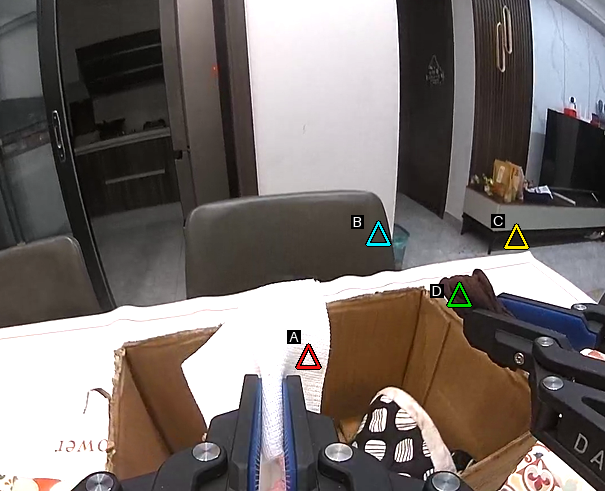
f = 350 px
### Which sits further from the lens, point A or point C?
Point C.

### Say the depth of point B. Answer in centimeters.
63.3 centimeters.

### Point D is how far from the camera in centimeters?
15.1 centimeters.

